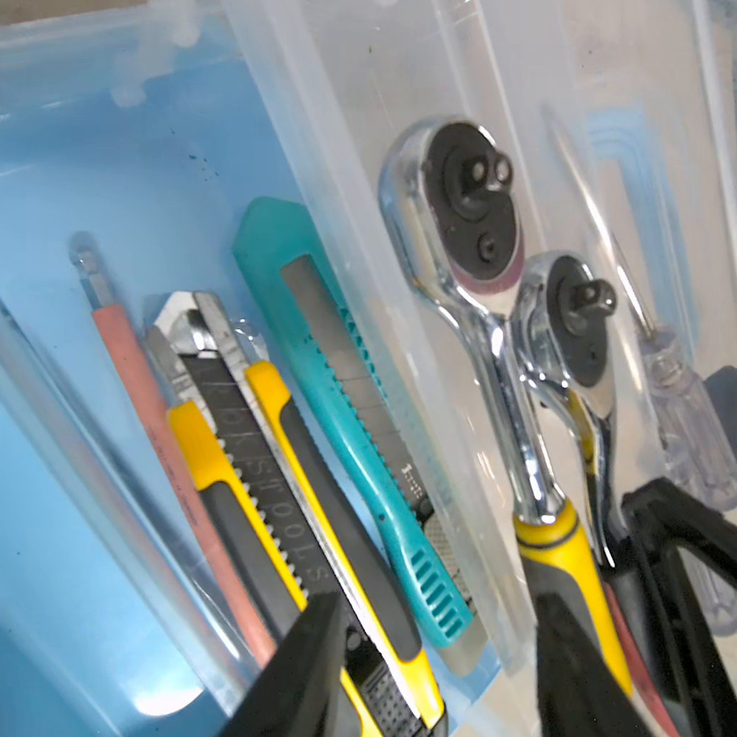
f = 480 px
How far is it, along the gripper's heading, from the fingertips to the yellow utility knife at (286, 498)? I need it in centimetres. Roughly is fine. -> approx. 4cm
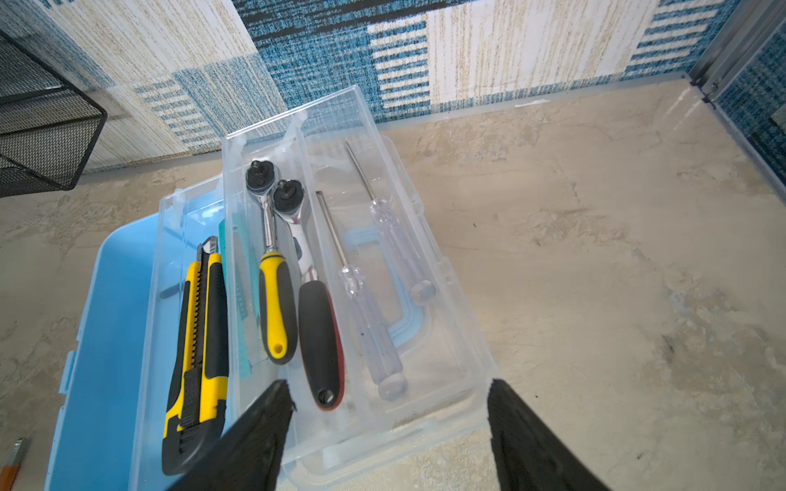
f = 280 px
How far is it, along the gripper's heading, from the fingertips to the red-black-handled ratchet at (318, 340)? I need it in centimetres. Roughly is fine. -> approx. 5cm
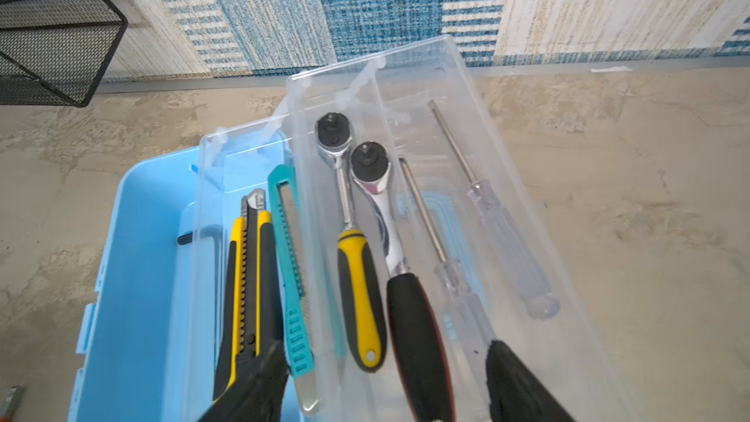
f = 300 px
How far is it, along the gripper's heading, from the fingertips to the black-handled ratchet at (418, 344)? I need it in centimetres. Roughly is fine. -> approx. 3cm
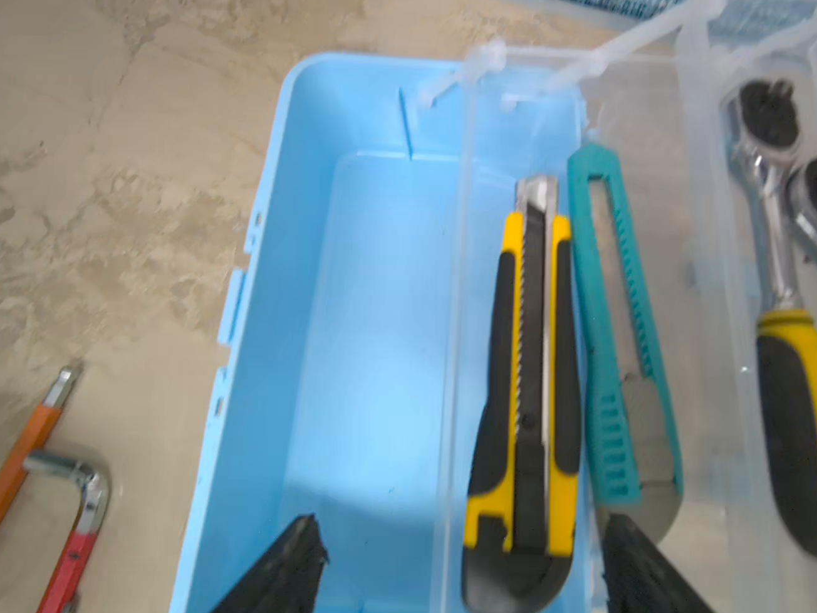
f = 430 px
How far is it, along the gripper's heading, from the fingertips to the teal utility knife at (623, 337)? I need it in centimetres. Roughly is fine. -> approx. 8cm
